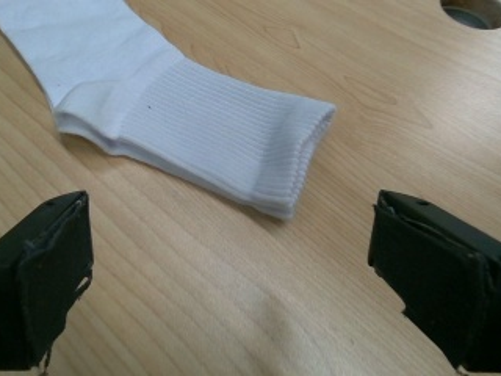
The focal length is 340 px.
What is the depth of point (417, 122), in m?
0.207
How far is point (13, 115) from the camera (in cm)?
20.6
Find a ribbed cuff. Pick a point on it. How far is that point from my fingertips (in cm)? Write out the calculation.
Where the fingertips would meet: at (228, 207), depth ≈ 11.2 cm
Ribbed cuff: at (238, 141), depth ≈ 18.8 cm
Forward = object depth - fingertip depth = 18.8 - 11.2 = 7.6 cm
Right of the fingertips ≈ 1.2 cm
Down from the fingertips ≈ -3.2 cm
Distance = √(forward² + right² + down²) = √(7.6² + 1.2² + (-3.2)²) = 8.3 cm
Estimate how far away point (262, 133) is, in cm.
18.7
